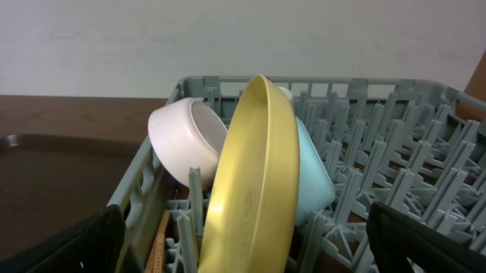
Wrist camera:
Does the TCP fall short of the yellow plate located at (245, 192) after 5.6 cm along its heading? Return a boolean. true
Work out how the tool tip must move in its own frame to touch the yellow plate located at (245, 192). right: 0.4 cm, down: 7.2 cm, forward: 11.3 cm
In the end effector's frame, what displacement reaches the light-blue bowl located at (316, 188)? right: 6.8 cm, down: 6.5 cm, forward: 11.2 cm
